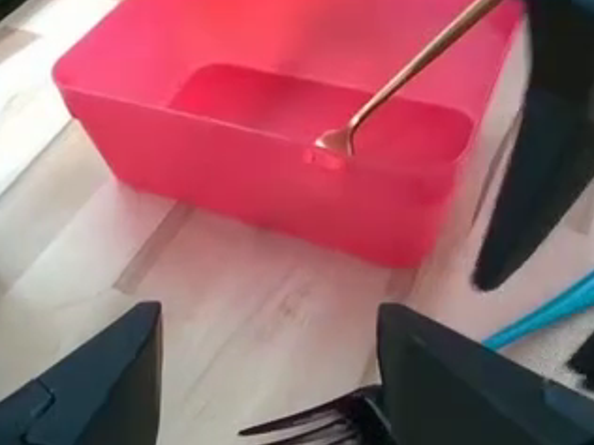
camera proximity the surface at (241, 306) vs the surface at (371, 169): The surface at (371, 169)
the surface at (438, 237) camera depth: 0.278 metres
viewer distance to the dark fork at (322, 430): 0.224 metres
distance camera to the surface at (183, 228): 0.290 metres
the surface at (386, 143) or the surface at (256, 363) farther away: The surface at (386, 143)
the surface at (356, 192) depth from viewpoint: 0.232 metres
